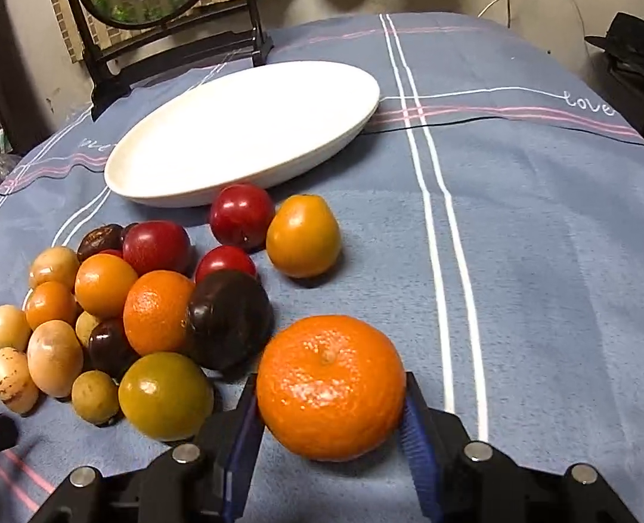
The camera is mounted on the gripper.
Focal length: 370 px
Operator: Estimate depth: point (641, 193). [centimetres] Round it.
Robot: 18 cm
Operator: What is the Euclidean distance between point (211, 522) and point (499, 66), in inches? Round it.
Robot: 19 in
